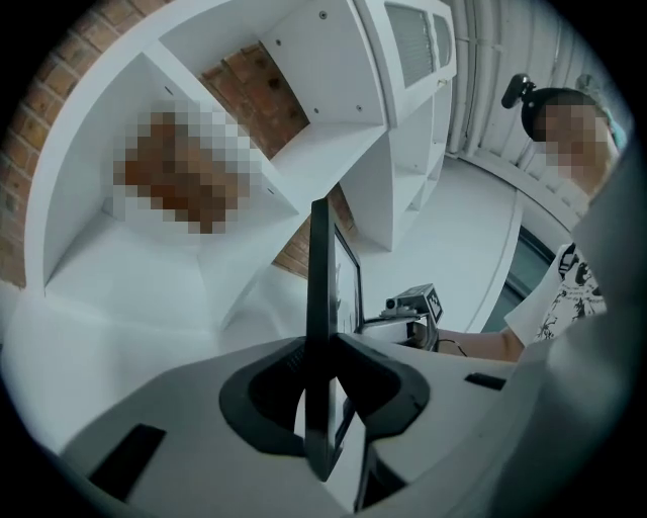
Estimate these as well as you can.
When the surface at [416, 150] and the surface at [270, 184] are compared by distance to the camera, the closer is the surface at [270, 184].
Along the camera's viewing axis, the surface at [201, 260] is 30 centimetres out.
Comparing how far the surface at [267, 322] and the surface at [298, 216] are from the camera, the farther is the surface at [267, 322].
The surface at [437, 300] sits 24 centimetres from the camera.
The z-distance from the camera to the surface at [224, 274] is 25 centimetres.
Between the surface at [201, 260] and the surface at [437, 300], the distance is 50 centimetres.
